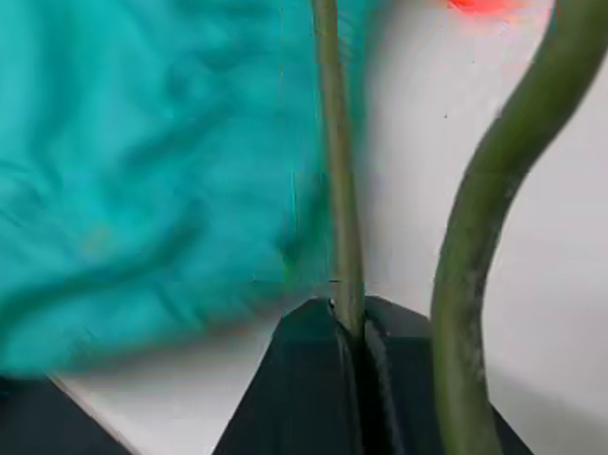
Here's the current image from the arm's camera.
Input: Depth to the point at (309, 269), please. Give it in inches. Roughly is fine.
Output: 6 inches
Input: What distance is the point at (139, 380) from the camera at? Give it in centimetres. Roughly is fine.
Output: 16 centimetres
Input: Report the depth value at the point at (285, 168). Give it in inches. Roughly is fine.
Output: 6 inches
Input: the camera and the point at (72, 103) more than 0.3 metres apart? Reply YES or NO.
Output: NO
